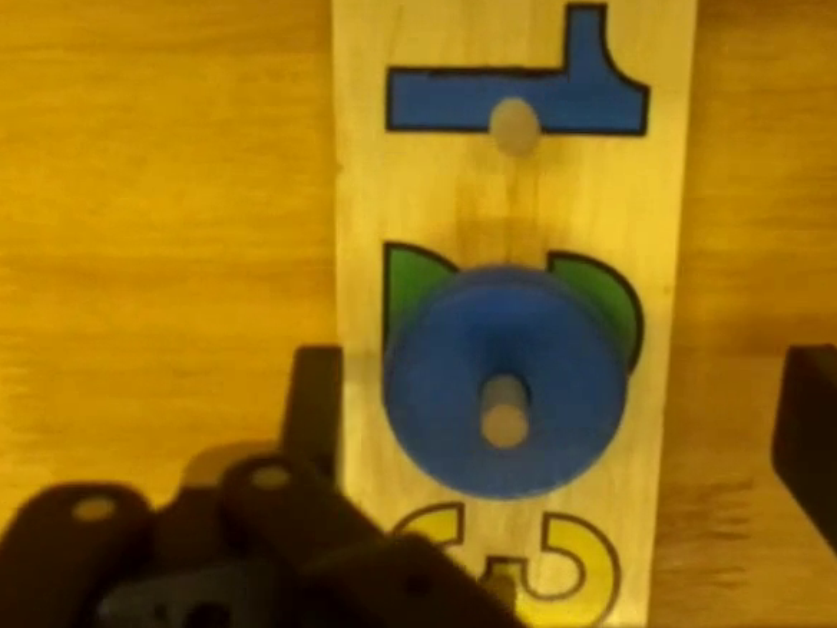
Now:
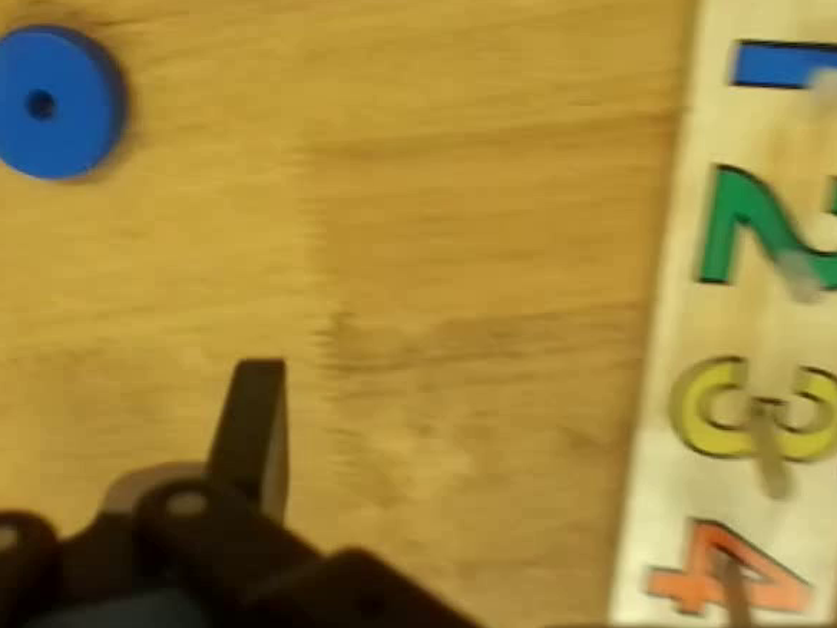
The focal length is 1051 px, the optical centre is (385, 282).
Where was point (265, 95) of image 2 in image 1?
out of view
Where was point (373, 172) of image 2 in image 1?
[98, 301]
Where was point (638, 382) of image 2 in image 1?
hidden
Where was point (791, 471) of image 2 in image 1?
out of view
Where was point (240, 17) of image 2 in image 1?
out of view
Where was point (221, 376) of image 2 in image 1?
out of view
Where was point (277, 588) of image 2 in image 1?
on the gripper
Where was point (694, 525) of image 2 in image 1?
out of view
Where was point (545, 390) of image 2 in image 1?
hidden
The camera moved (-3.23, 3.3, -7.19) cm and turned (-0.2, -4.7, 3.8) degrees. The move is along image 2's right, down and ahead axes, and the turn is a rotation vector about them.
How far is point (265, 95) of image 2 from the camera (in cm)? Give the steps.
Same point in image 1: out of view, so can't triangulate
Depth by eye ≈ 26.1 cm
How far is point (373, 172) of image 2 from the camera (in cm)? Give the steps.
Same point in image 1: (98, 301)
Lens distortion: small
With the camera's turn undone = (98, 301) rotated by (0.2, 4.7, -3.8) degrees = (190, 313)
Parallax in x = 190 - 373 = -183 px
Pixels from centre = 190 - 385 = -195 px
Depth = (focal length · move right - pixels from centre · move ahead) / parallax = (1051 · (-3.23) - (-195) · (-7.19)) / (-183) = (-3394.73 - 1402.05) / (-183) = -4796.78 / (-183) = 26.2 cm
